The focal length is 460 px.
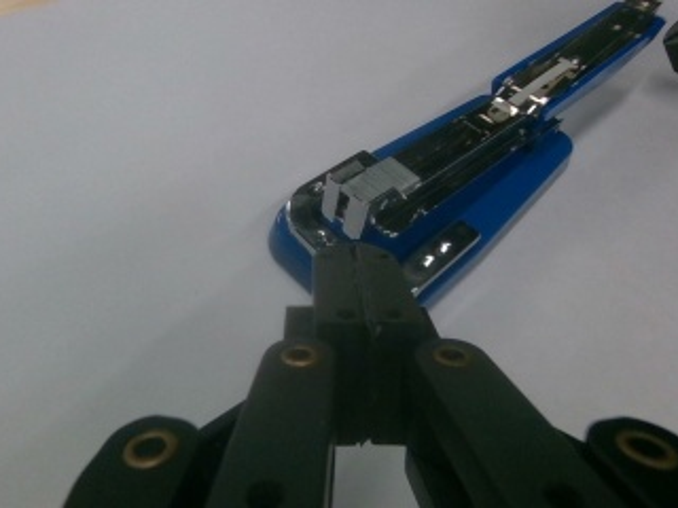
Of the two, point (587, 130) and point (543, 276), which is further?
point (587, 130)

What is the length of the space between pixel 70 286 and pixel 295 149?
100 mm

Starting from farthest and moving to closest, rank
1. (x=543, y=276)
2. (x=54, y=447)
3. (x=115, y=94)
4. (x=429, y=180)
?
(x=115, y=94) → (x=543, y=276) → (x=429, y=180) → (x=54, y=447)

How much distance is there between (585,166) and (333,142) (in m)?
0.11

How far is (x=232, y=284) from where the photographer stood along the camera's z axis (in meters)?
0.15

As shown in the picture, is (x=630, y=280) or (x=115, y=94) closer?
(x=630, y=280)

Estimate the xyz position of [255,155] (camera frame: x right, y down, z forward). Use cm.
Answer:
(-3.4, -4.0, 18.5)

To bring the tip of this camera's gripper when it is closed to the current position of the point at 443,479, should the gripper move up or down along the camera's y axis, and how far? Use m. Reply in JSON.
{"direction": "down", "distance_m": 0.025}

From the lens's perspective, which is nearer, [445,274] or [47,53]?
[445,274]

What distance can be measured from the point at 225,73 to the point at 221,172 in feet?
0.22

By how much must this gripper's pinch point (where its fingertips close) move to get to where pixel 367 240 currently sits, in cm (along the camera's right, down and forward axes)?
(0.7, -1.2, 2.3)

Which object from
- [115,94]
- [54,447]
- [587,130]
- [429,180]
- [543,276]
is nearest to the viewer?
[54,447]

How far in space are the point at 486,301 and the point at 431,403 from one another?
3.93 inches

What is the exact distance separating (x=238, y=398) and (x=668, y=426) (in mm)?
125

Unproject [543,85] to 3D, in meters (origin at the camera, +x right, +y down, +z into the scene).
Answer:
(0.079, -0.065, 0.184)

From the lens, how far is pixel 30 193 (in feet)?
0.52

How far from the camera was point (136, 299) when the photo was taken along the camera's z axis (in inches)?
5.47

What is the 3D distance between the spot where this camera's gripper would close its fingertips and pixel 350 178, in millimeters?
32

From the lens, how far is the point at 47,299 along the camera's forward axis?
5.29 inches

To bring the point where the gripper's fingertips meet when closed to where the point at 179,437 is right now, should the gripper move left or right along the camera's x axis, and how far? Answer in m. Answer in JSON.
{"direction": "left", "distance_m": 0.021}

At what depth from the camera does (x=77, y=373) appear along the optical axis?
0.12 m

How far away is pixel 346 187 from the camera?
0.411 feet

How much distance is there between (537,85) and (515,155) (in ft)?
0.09

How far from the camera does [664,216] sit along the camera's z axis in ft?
0.64

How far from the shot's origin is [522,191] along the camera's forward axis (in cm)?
17.9

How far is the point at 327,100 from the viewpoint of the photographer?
0.21 meters

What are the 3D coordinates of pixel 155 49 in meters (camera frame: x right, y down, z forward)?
(-0.091, -0.101, 0.220)
